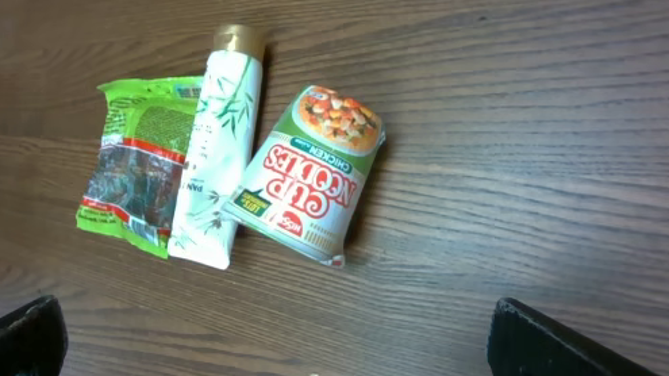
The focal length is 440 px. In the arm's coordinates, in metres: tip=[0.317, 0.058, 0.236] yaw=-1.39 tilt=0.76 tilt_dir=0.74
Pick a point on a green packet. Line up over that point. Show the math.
Green packet: pixel (130, 198)
Spot straight below the gripper: (432, 271)
Error right in the image ≈ -0.270 m
Error up in the image ≈ 0.060 m
Image right, in the arm's axes = (cos(yaw), sin(yaw)) = (cos(-1.39), sin(-1.39)) = (0.180, -0.984)
Image up, in the arm's axes = (-sin(yaw), cos(yaw)) = (0.984, 0.180)
Move = error right · image right + error up · image up = -0.270 · (0.180, -0.984) + 0.060 · (0.984, 0.180) = (0.010, 0.276) m
Goal = tip + move = (0.317, 0.058) + (0.010, 0.276) = (0.327, 0.334) m
Distance to move = √(0.010² + 0.276²) = 0.276 m
Lined up already (within 0.02 m)? 0.276 ≥ 0.02, so no
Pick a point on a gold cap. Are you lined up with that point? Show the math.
Gold cap: pixel (238, 38)
Spot straight below the gripper: (432, 271)
Error right in the image ≈ -0.144 m
Error up in the image ≈ 0.192 m
Image right, in the arm's axes = (cos(yaw), sin(yaw)) = (cos(-1.39), sin(-1.39)) = (0.180, -0.984)
Image up, in the arm's axes = (-sin(yaw), cos(yaw)) = (0.984, 0.180)
Move = error right · image right + error up · image up = -0.144 · (0.180, -0.984) + 0.192 · (0.984, 0.180) = (0.163, 0.176) m
Goal = tip + move = (0.317, 0.058) + (0.163, 0.176) = (0.480, 0.234) m
Distance to move = √(0.163² + 0.176²) = 0.240 m
Lined up (within 0.02 m)? 0.240 ≥ 0.02, so no
